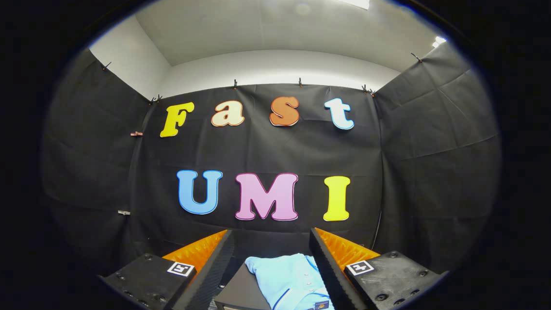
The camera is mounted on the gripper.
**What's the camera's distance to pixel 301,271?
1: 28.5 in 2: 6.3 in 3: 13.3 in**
3

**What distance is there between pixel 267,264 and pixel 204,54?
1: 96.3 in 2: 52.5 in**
1

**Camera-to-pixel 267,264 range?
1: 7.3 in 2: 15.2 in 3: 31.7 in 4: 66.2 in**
2

